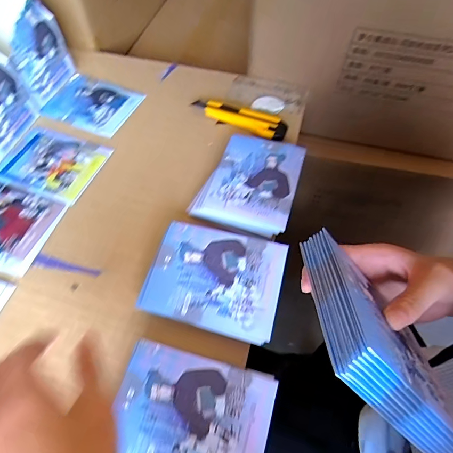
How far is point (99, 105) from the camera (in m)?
0.557
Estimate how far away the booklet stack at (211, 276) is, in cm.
38.3
